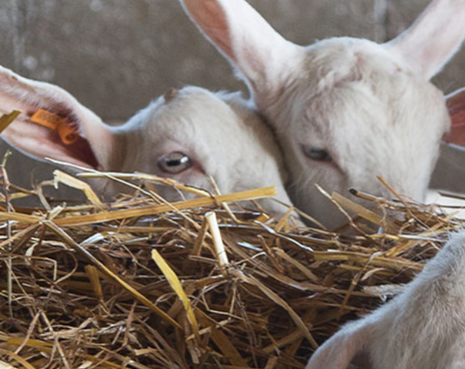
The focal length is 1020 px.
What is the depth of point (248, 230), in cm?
51.9
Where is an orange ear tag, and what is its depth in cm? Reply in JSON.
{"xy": [56, 125], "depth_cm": 67.0}
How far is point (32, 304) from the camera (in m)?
0.474
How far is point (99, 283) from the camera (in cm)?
48.0
